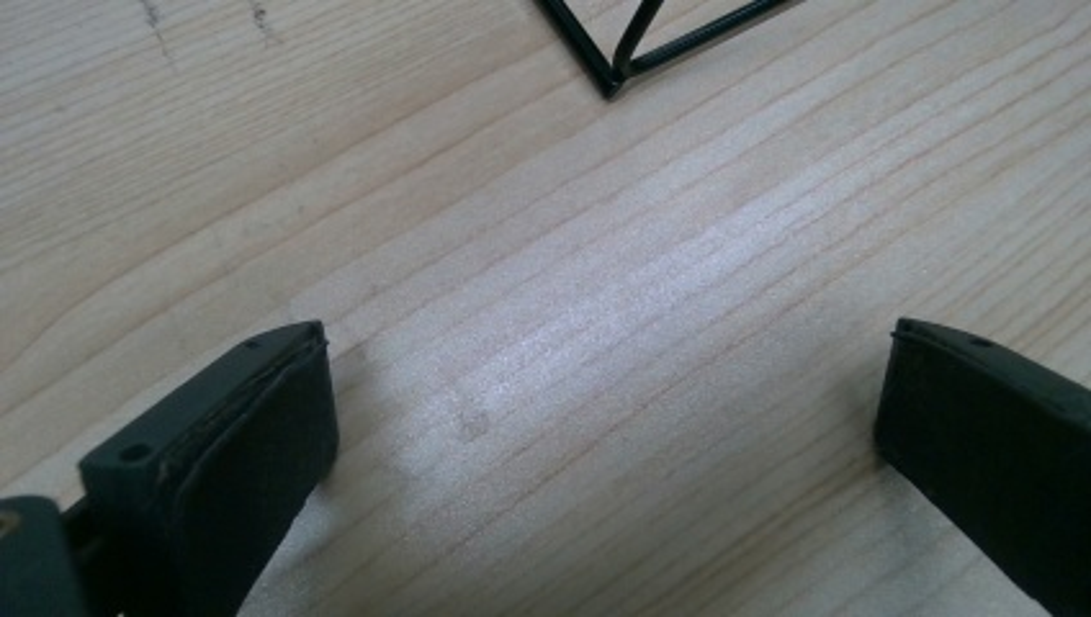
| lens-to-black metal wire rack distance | 114mm |
